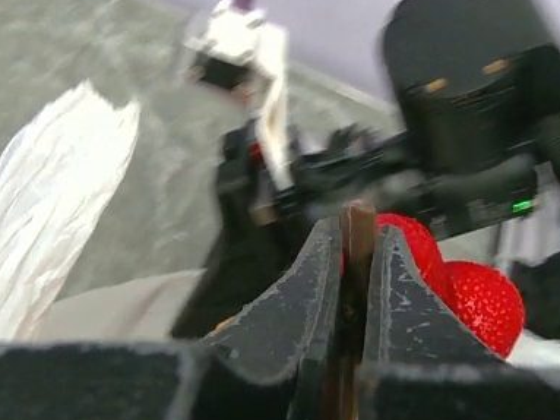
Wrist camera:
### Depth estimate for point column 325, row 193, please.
Approx. 11.0 inches.

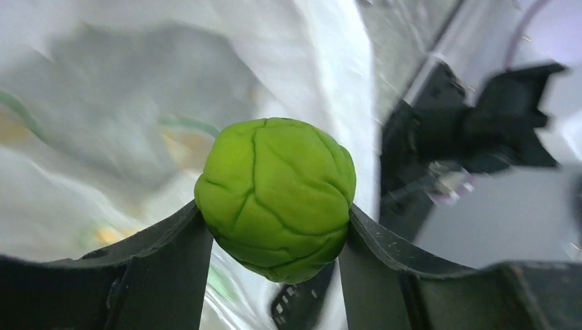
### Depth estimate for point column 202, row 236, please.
Approx. 4.4 inches.

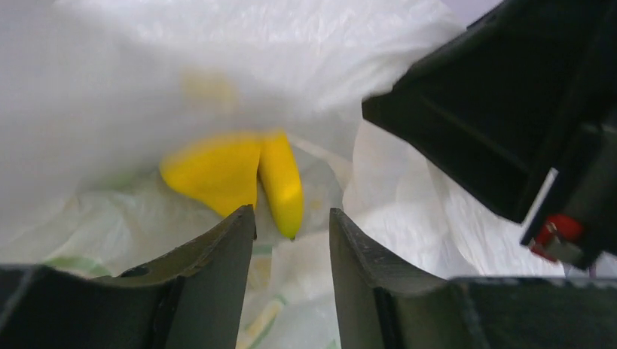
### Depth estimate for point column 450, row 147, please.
Approx. 5.0 inches.

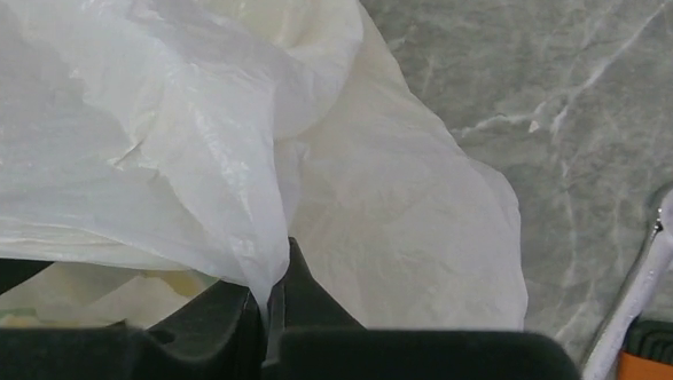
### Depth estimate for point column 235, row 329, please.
Approx. 3.1 inches.

